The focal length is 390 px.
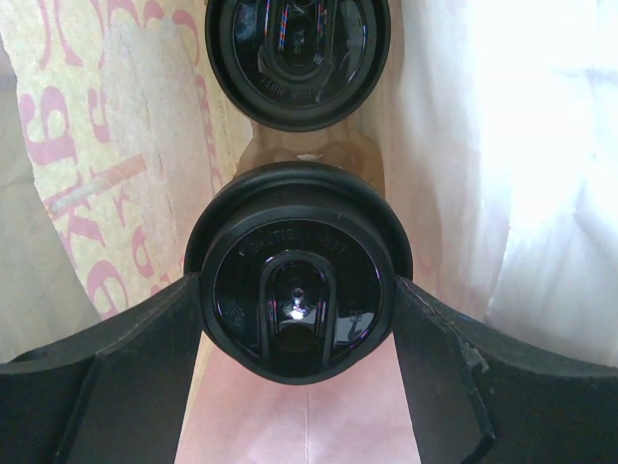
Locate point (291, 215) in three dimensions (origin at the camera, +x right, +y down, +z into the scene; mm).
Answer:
(-6, -5, 128)

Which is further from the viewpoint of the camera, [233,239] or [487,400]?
[233,239]

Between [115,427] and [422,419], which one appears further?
[422,419]

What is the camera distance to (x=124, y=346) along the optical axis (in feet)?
0.26

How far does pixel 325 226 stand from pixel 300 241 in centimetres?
1.0

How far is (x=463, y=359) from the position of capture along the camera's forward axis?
0.08 m

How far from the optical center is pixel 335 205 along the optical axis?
0.432 feet

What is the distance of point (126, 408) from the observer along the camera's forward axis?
8.1 cm

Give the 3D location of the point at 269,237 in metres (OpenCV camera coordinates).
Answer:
(-0.014, 0.002, 0.133)

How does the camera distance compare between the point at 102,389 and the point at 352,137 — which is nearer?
the point at 102,389

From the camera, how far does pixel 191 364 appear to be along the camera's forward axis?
0.419 feet

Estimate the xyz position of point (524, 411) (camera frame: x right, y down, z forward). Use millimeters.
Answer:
(34, 28, 61)

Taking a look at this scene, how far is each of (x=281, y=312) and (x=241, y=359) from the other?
24 mm

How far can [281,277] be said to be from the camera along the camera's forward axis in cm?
13.8

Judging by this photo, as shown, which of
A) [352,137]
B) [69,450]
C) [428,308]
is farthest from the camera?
[352,137]

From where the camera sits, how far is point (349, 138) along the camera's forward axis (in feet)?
0.87

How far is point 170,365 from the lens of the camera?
0.352 ft

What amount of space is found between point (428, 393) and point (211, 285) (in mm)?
77

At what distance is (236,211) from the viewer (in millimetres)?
136

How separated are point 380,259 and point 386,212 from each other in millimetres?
18

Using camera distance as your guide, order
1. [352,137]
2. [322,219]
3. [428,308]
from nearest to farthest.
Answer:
[428,308]
[322,219]
[352,137]

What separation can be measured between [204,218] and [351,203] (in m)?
0.05

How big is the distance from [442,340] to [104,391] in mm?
75
